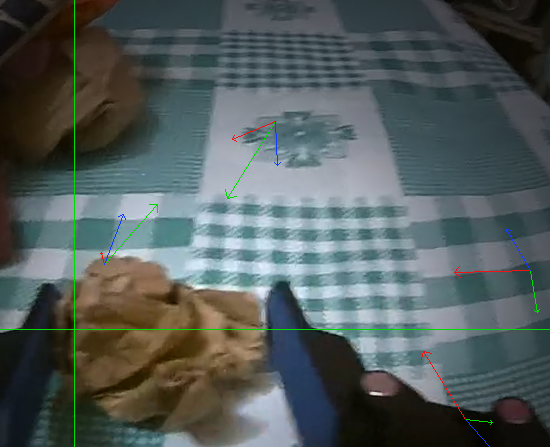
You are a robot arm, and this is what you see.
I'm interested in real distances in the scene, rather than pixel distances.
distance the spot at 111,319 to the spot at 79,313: 8mm
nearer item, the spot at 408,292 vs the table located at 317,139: the spot at 408,292
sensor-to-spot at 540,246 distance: 174mm
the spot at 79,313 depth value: 103mm
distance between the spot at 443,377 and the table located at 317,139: 114mm
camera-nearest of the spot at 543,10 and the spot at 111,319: the spot at 111,319
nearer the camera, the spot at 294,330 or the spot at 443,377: the spot at 294,330
